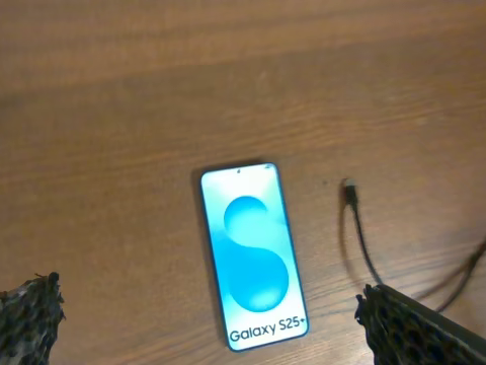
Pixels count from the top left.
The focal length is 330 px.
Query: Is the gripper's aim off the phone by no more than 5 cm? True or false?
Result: False
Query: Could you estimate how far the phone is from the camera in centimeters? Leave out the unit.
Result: 29.7
